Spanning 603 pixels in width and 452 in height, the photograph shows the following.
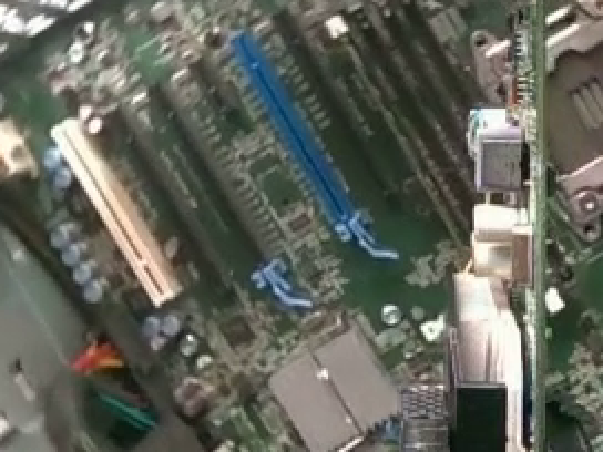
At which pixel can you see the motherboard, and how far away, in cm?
(322,116), 37.4 cm

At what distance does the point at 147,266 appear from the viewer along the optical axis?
38.5 centimetres

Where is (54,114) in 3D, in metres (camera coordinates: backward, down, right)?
(-0.394, -0.049, -0.105)

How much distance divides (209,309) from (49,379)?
70 mm

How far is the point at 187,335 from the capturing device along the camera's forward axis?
0.397 meters

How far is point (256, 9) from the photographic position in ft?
1.231

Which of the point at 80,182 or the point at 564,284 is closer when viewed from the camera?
the point at 564,284

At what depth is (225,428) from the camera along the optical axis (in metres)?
0.401

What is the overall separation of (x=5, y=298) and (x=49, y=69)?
9.9cm

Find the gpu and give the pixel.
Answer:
(497, 249)

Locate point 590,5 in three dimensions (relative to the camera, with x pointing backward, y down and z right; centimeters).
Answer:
(-34.8, -9.3, 12.1)

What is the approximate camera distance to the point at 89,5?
387mm

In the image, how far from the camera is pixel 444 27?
0.363m

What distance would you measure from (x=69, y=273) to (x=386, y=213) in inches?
5.48

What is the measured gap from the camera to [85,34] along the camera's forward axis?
0.388 m

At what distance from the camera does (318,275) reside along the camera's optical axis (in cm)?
38.6

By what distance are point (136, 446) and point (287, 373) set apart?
2.88 inches
